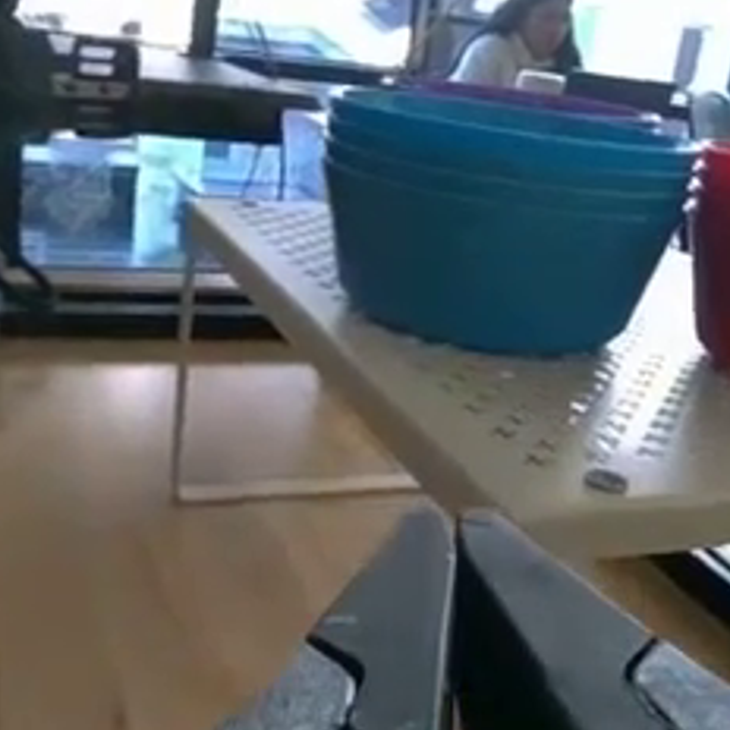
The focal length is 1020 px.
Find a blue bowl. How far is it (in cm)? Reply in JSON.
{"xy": [501, 278], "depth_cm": 30.2}
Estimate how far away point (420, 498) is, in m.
0.559
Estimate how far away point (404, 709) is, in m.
0.064
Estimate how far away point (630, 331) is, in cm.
35.9
